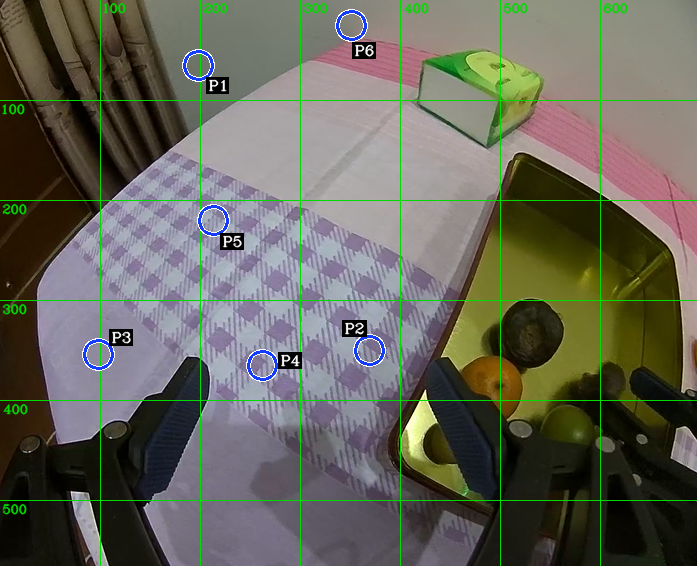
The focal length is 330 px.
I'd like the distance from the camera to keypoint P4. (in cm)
18.3 centimetres, roughly.
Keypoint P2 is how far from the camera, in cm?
19.0 centimetres.
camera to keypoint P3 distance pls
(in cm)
Roughly 17.7 centimetres.
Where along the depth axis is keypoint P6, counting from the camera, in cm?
Keypoint P6 sits about 45.1 centimetres away.
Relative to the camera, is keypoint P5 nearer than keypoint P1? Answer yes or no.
yes
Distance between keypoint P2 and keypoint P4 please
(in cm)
Close to 6.2 centimetres.
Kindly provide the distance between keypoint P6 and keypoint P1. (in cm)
I get 50.0 centimetres.
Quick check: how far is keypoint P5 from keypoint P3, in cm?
About 13.5 centimetres apart.
